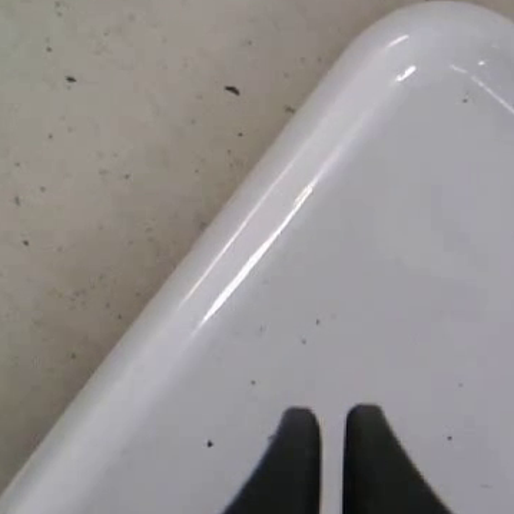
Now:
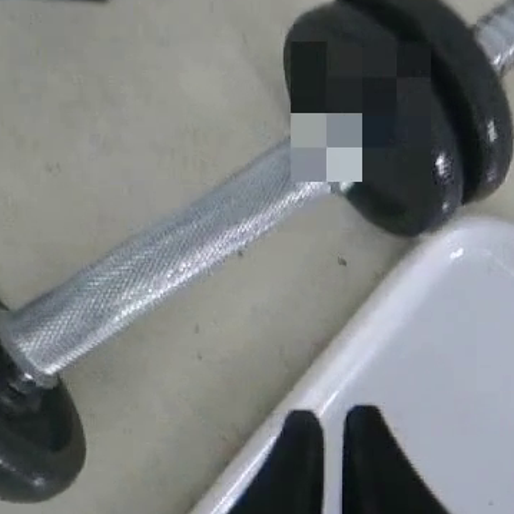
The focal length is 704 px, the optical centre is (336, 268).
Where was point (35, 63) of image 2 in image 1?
out of view
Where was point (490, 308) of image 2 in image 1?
[462, 156]
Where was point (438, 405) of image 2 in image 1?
[383, 302]
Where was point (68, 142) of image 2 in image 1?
out of view
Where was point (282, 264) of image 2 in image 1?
[139, 96]
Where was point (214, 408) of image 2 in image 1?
[54, 315]
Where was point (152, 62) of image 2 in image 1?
out of view
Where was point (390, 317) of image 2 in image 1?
[307, 175]
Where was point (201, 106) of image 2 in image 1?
out of view
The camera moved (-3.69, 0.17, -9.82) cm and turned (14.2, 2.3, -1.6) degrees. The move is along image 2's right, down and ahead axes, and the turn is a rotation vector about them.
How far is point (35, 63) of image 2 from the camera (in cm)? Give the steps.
Match in image 1: out of view, so can't triangulate
Depth by eye ≈ 29.4 cm
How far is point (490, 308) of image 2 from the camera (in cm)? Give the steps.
Match in image 1: (462, 156)
Lens distortion: small
With the camera's turn undone = (462, 156) rotated by (-14.2, -2.3, 1.6) degrees = (433, 335)
Disparity in x = 433 − 490 = -57 px
Pixels from centre = 433 − 336 = 97 px
Depth = (focal length × move right − pixels from centre × move ahead) / disparity = (704 × (-3.69) − 97 × (-9.82)) / (-57) = (-2597.76 − (-952.54)) / (-57) = -1645.22 / (-57) = 28.9 cm
